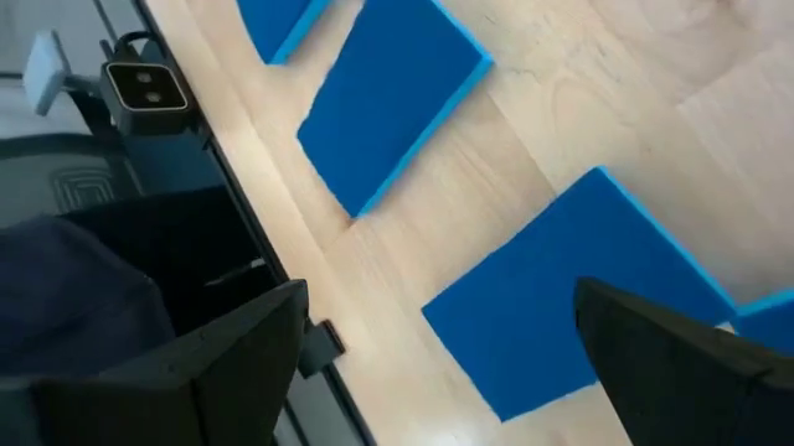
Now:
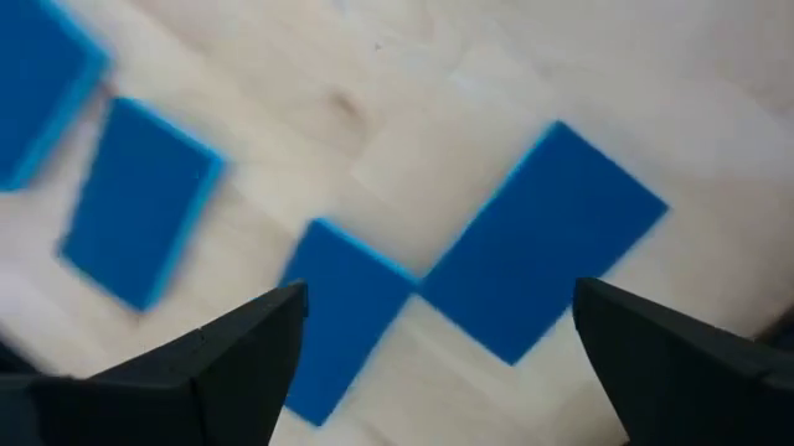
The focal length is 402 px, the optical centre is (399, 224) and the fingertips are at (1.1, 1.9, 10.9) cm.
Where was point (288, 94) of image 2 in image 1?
out of view
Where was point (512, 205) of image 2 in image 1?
out of view
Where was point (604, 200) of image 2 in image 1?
out of view
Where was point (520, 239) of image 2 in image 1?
out of view
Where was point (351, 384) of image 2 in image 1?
[546, 405]
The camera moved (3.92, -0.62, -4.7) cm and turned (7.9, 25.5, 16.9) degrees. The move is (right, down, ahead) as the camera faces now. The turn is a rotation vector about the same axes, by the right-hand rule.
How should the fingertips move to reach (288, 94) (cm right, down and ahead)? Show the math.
Same point in image 1: out of view, so can't triangulate
Depth ≈ 20.0 cm
Right of the camera = (x − centre x) × depth / focal length = (288 − 399) × 20.0 / 402 = -5.5 cm
Down from the camera = (y − centre y) × depth / focal length = (94 − 224) × 20.0 / 402 = -6.5 cm
From the fingertips = (right, down, depth) − fingertips = (-5.5, -6.5, 20.0) − (1.1, 1.9, 10.9) = (-6.6, -8.4, 9.1) cm
If I closed now, would that point be between the fingertips? no
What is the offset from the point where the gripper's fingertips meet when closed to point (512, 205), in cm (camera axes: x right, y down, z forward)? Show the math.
Same point in image 1: out of view, so can't triangulate
Depth ≈ 18.5 cm
Right of the camera = (x − centre x) × depth / focal length = (512 − 399) × 18.5 / 402 = 5.2 cm
Down from the camera = (y − centre y) × depth / focal length = (205 − 224) × 18.5 / 402 = -0.9 cm
From the fingertips = (right, down, depth) − fingertips = (5.2, -0.9, 18.5) − (1.1, 1.9, 10.9) = (4.1, -2.8, 7.6) cm
If I closed now, would that point be between the fingertips? no
